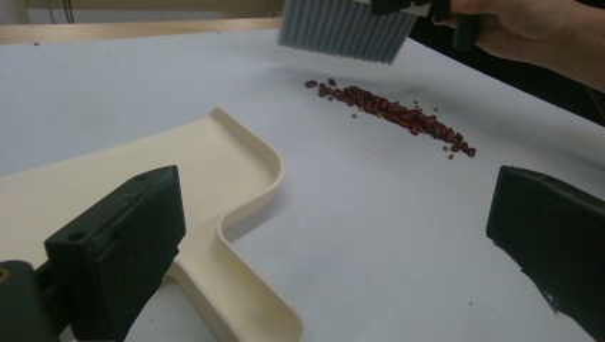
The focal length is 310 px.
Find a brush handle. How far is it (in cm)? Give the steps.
Pixel: (467, 29)
Edges: (455, 29), (477, 35)
Apparent size = √((477 − 455)² + (35 − 29)²) = 23 px
True size ≈ 2.8 cm
Depth = focal length × true size ÷ apparent size = 310 × 2.8 ÷ 23 = 37.7 cm
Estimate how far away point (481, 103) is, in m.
0.447
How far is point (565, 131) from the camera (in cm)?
43.2
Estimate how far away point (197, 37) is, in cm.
39.5
